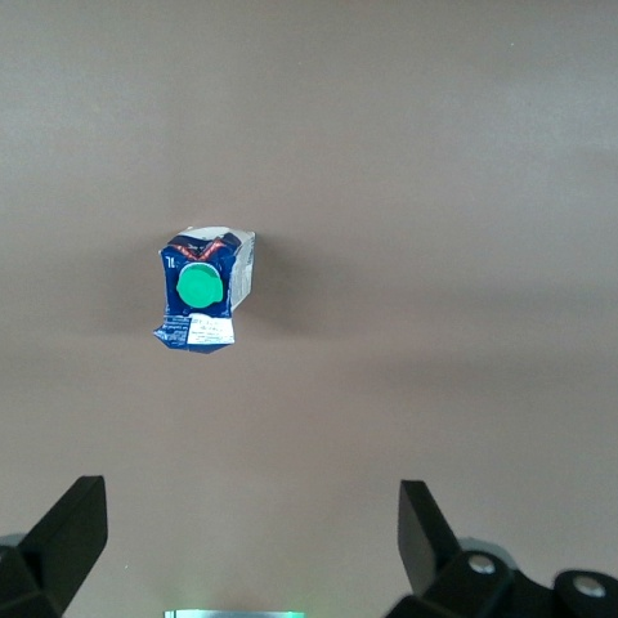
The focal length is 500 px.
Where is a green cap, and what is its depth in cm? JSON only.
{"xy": [200, 286], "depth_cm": 37.1}
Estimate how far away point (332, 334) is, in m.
0.585
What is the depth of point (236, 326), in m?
0.581
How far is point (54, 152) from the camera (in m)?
0.528
